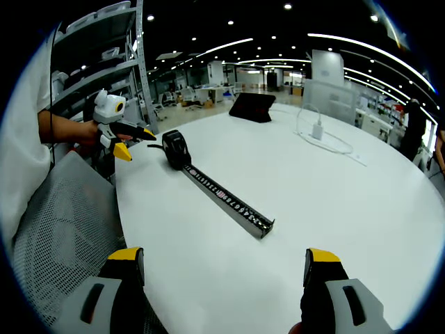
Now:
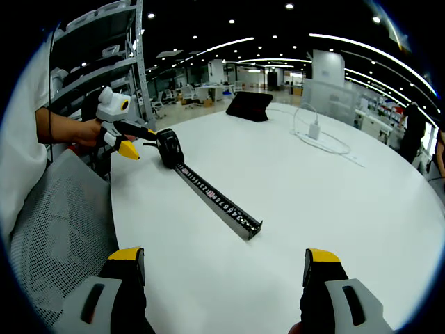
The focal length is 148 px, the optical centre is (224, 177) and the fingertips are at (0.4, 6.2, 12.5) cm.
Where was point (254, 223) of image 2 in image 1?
[266, 222]
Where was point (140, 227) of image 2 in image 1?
[145, 229]
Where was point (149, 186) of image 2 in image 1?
[155, 187]
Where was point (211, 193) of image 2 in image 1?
[221, 193]
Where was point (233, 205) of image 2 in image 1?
[245, 205]
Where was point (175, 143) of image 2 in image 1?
[182, 144]
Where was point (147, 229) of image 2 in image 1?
[151, 230]
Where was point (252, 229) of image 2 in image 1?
[265, 227]
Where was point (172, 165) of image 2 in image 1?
[179, 167]
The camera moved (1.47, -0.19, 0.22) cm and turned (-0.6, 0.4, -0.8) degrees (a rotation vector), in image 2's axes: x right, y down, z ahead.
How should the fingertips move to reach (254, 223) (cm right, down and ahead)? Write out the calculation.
Same point in image 1: (266, 222)
Lens distortion: too large to triangulate
Estimated depth ≈ 18.8 cm
Right of the camera ≈ 4.0 cm
Down from the camera ≈ 6.2 cm
Offset = (right, down, depth) - fingertips = (4.0, 6.2, 18.8) - (0.4, 6.2, 12.5) = (3.6, 0.0, 6.3) cm
Between the fingers? no
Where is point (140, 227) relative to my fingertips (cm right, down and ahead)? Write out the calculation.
Same point in image 1: (145, 229)
Lens distortion: too large to triangulate
Estimated depth ≈ 20.2 cm
Right of the camera ≈ -13.6 cm
Down from the camera ≈ 8.2 cm
Offset = (right, down, depth) - fingertips = (-13.6, 8.2, 20.2) - (0.4, 6.2, 12.5) = (-14.0, 2.0, 7.7) cm
Between the fingers? no
